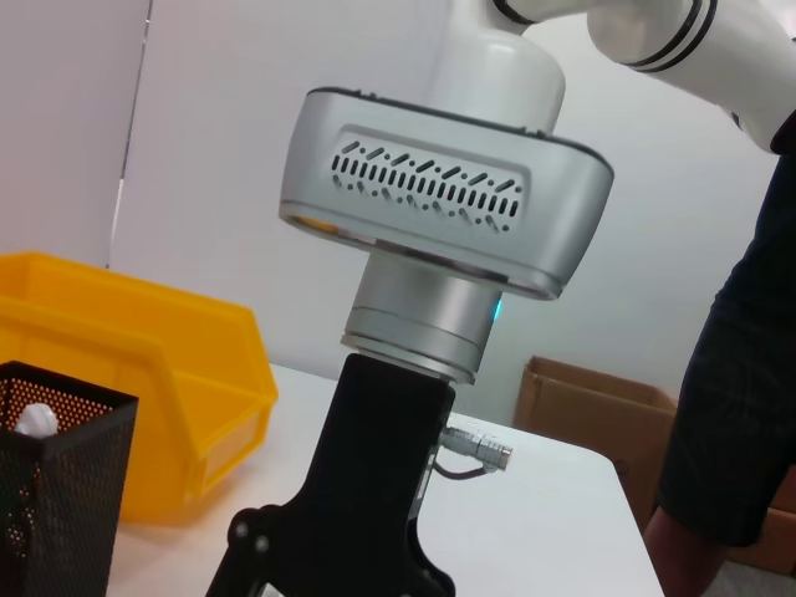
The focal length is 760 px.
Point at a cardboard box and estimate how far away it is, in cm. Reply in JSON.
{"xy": [772, 554], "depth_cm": 258.4}
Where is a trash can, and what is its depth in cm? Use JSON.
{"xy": [62, 481], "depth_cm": 31.7}
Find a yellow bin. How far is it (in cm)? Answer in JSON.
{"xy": [183, 351], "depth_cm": 55.8}
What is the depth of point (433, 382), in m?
0.296
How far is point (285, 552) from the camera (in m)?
0.303
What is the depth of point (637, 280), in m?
2.780
